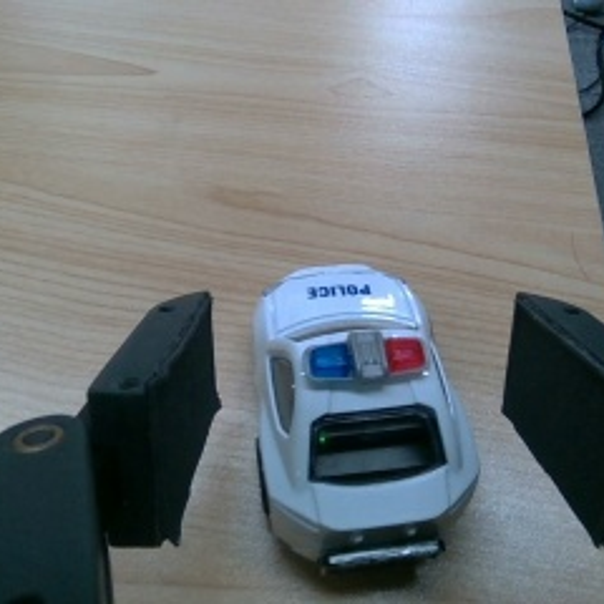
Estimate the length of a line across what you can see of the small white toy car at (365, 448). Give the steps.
True span ≈ 6.5 cm
Edge pixels: (345, 264), (378, 562)
Span in the image = √((378 − 345)² + (562 − 264)²) = 300 px
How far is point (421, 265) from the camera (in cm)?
15.3
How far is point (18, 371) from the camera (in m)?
0.13
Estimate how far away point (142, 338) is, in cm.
8.3
